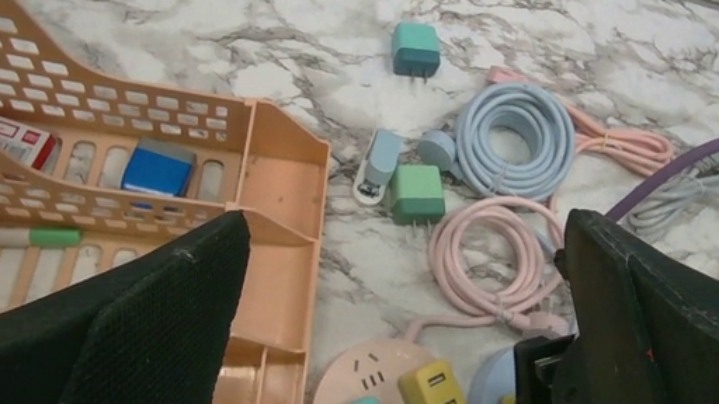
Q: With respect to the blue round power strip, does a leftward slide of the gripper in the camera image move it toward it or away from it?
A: away from it
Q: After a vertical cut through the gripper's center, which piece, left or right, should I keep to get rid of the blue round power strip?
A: left
